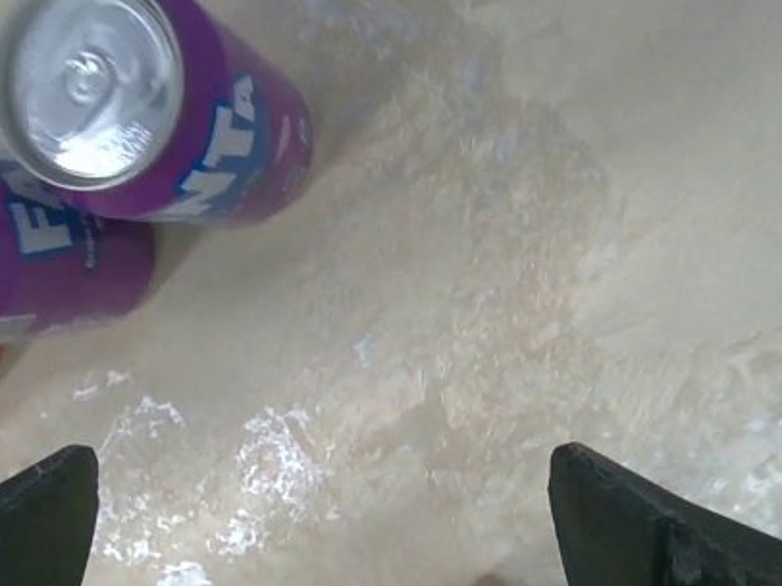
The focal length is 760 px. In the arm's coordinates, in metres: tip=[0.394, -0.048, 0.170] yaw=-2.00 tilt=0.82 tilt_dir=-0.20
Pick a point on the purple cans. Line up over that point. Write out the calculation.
Purple cans: pixel (153, 95)
Going straight down, the gripper lands at: (424, 383)
Gap right in the image ≈ -0.051 m
Gap up in the image ≈ 0.082 m
Image right, in the arm's axes = (cos(yaw), sin(yaw)) = (cos(-2.00), sin(-2.00)) = (-0.416, -0.909)
Image up, in the arm's axes = (-sin(yaw), cos(yaw)) = (0.909, -0.416)
Move = gap right × image right + gap up × image up = -0.051 × (-0.416, -0.909) + 0.082 × (0.909, -0.416) = (0.096, 0.012) m
Goal = tip + move = (0.394, -0.048) + (0.096, 0.012) = (0.490, -0.036) m
Distance to move = √(0.096² + 0.012²) = 0.097 m
Lined up to begin with (within 0.02 m)? 0.097 ≥ 0.02, so no
